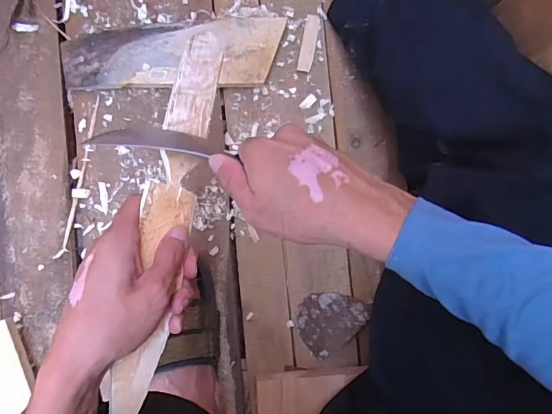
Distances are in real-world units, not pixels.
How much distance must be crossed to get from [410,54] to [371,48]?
5.6 centimetres

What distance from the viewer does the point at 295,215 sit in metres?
0.297

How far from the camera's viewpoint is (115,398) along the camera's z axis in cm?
32.1

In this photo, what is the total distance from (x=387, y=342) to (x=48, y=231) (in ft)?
1.407

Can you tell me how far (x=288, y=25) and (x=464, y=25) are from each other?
0.749 ft

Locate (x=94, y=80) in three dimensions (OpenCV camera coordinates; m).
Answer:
(-0.229, -0.160, 0.543)

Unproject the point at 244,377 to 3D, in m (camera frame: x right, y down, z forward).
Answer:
(-0.041, 0.227, 0.573)

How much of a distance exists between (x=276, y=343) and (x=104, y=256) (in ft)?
1.058

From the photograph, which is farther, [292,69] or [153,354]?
[292,69]

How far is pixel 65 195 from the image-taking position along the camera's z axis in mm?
547

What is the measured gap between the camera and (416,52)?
0.488m

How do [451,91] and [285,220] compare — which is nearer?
[285,220]

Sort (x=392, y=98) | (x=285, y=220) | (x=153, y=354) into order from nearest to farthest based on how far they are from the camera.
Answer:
1. (x=285, y=220)
2. (x=153, y=354)
3. (x=392, y=98)

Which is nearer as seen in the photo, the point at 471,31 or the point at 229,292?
the point at 471,31

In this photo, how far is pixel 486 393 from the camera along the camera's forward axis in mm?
403

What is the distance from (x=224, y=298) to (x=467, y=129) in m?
0.354

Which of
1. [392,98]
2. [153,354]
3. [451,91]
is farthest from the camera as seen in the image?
[392,98]

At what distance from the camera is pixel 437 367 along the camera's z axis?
1.366ft

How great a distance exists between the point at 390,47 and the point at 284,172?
0.295 m

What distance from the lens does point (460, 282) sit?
0.888 ft

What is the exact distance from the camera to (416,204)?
29.6 cm

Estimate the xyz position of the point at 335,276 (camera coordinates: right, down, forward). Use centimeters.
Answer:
(8.0, 9.4, 58.0)

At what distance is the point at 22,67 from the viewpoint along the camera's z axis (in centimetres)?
54.7
